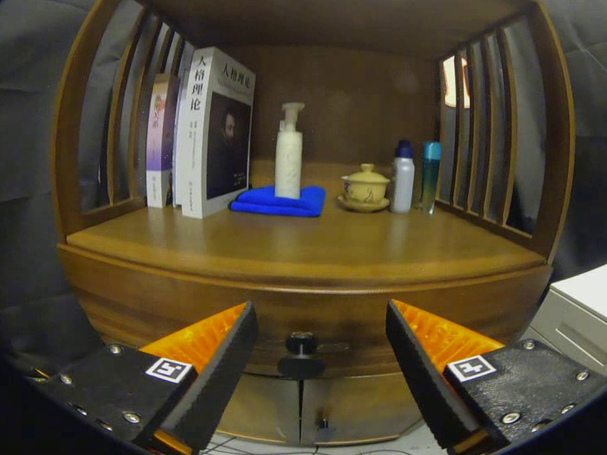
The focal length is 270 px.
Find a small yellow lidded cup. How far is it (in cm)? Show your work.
Location: (365, 187)
Edge pixels: (343, 187), (388, 188)
Apparent span = sqrt((388 - 343)^2 + (188 - 187)^2) = 45 px
True span: about 7.2 cm
Distance = focal length * true span / apparent span = 270 * 7.2 / 45 = 43.2 cm
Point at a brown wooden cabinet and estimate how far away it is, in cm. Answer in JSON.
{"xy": [312, 272], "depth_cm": 21.0}
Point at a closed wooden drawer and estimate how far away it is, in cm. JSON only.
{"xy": [312, 309], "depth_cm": 19.1}
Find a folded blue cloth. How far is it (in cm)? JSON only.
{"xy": [280, 201], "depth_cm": 39.7}
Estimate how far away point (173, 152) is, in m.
0.35
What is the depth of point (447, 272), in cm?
20.8
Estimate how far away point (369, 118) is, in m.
0.53
